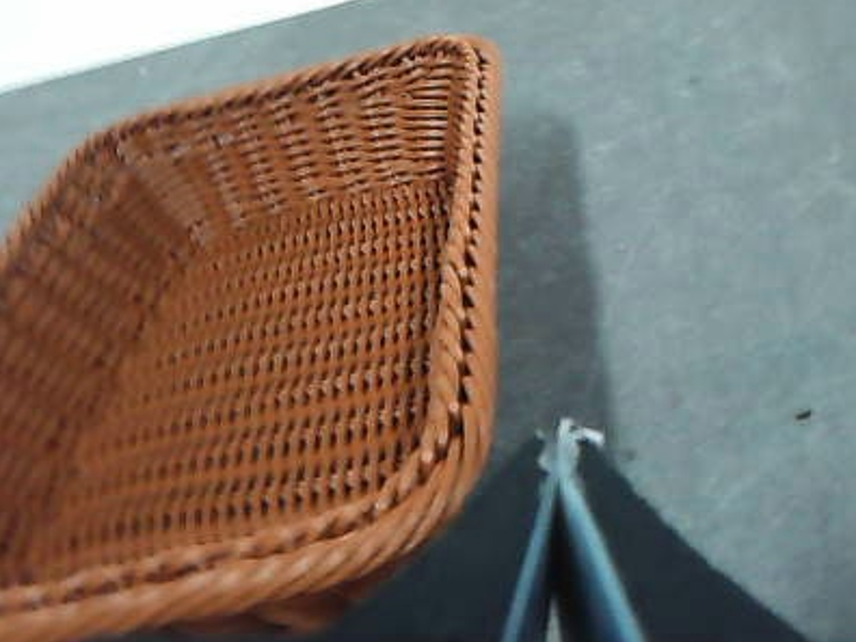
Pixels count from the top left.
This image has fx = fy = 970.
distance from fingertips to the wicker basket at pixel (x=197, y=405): 0.25 meters.
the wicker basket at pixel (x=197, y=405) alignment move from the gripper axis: 0.13 meters left / 0.10 meters down.
